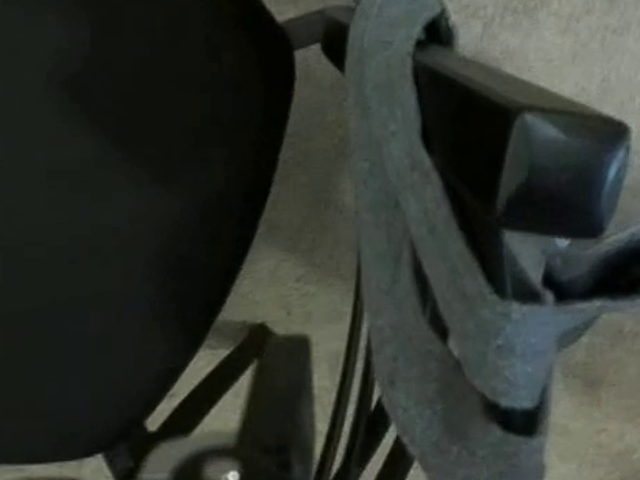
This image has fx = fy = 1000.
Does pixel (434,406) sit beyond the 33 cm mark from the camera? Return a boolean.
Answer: false
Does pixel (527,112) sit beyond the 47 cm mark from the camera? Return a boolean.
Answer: false
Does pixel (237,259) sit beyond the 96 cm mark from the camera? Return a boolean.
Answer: false
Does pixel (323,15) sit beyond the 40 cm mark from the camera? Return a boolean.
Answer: true
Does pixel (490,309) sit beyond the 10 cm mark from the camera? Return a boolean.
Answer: true
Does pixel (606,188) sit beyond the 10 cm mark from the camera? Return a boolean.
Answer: true
